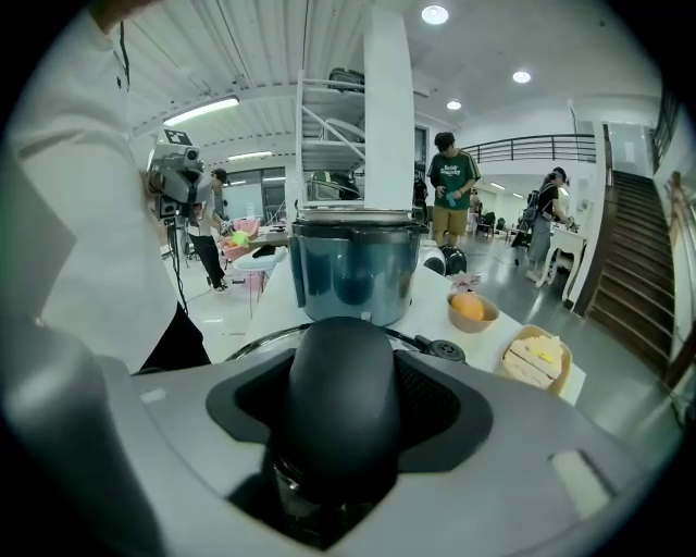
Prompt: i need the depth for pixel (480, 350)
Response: 9.3 inches

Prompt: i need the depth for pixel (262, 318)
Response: 13.5 inches

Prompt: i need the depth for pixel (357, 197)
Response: 49.7 inches

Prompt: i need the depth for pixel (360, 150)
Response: 40.5 inches

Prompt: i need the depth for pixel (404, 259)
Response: 9.5 inches

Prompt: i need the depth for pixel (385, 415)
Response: 2.8 inches

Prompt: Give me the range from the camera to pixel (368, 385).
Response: 3.1 inches

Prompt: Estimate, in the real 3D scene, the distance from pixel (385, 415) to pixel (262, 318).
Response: 13.7 inches

